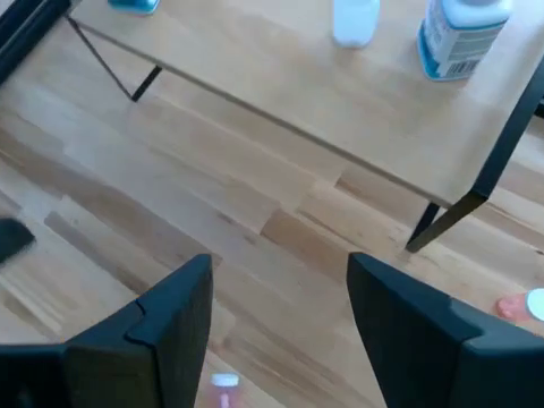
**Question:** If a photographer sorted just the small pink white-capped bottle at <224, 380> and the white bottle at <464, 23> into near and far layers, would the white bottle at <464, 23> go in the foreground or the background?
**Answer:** the foreground

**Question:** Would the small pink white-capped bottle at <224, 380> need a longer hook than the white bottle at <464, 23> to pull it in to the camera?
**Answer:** yes

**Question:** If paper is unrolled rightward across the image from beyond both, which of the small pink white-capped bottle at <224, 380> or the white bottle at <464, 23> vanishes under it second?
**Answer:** the white bottle

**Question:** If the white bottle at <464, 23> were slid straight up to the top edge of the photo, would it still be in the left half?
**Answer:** no

